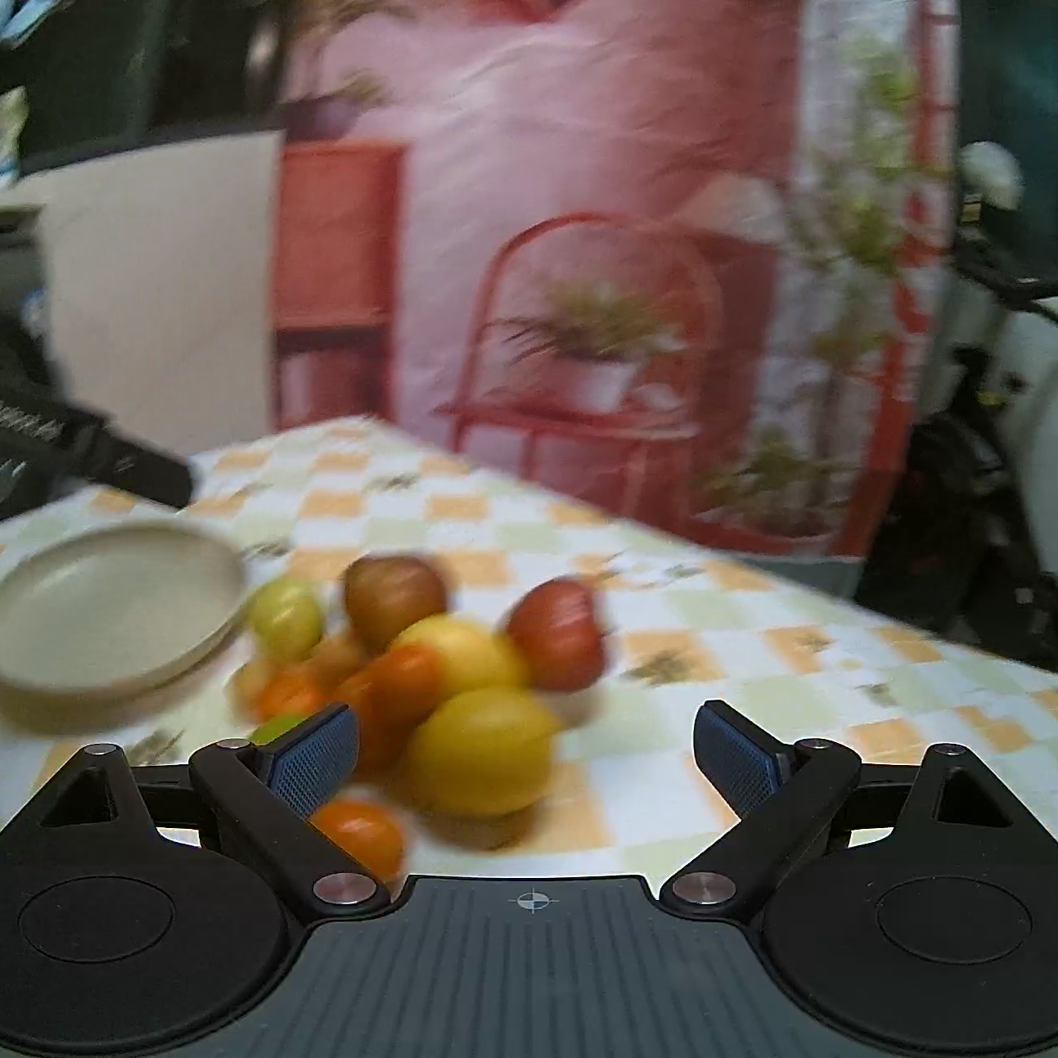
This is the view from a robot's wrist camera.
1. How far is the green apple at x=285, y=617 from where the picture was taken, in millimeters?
315
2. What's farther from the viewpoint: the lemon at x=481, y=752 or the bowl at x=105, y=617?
bowl
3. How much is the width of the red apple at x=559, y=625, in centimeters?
4.7
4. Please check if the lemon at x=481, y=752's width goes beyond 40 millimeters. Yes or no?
yes
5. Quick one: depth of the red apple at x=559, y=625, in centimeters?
30.9
